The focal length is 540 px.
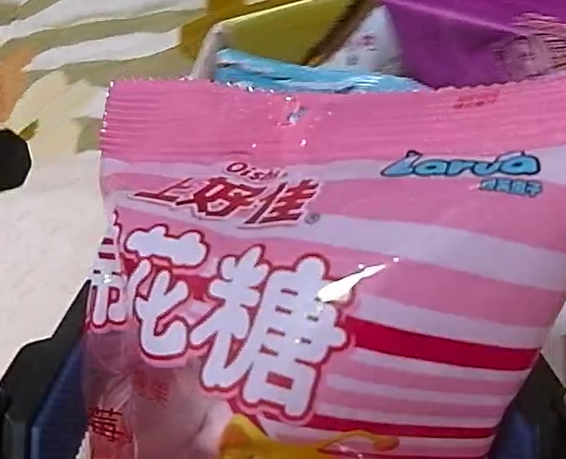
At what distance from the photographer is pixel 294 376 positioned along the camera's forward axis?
0.259ft

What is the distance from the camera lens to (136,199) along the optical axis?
3.85 inches

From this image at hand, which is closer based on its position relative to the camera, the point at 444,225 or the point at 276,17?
the point at 444,225

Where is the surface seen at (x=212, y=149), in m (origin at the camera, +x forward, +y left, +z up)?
(0.102, 0.013, 0.015)

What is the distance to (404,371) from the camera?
77mm

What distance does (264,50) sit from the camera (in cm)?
31.7

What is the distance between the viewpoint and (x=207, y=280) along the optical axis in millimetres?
86

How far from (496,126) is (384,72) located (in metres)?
0.169

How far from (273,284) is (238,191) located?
0.020 meters

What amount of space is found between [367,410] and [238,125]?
58 mm

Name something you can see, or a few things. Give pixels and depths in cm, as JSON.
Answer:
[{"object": "pink marshmallow bag", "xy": [361, 283], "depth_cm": 7.6}]

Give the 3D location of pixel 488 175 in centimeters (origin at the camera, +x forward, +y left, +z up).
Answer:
(7.8, -3.2, 0.8)

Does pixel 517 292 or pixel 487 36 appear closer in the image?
pixel 517 292

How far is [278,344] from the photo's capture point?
0.261 feet

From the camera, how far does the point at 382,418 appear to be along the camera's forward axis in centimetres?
8.0

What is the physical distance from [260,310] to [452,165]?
0.037m

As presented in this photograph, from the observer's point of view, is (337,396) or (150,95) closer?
(337,396)

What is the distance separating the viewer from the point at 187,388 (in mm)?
86
